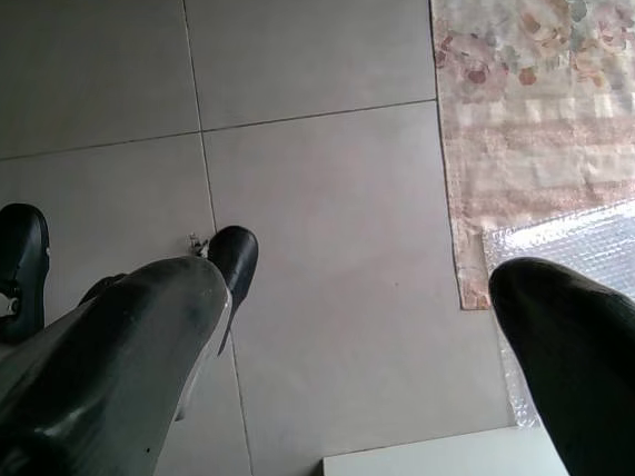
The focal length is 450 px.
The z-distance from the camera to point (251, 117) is 0.648 meters.
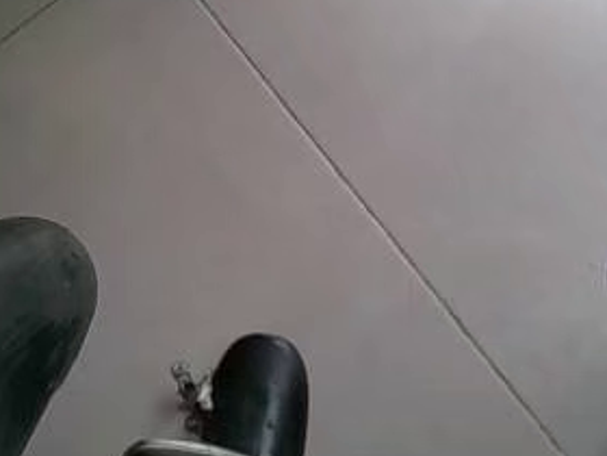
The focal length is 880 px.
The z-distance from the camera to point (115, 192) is 0.677 meters.
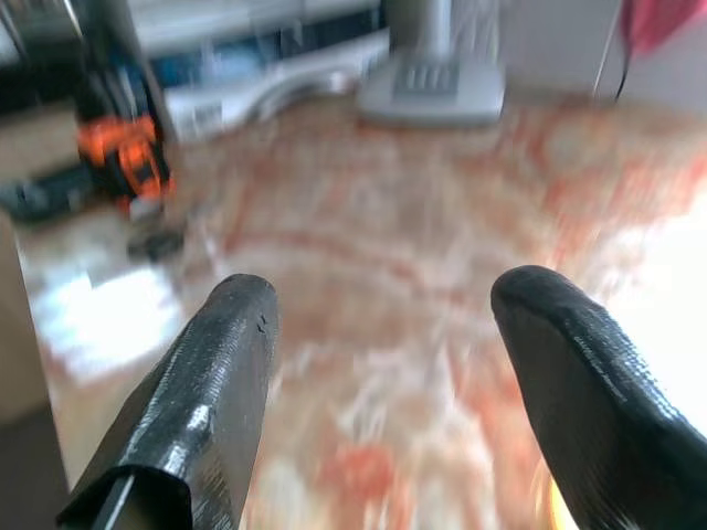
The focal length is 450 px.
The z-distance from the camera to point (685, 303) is 0.372 meters.
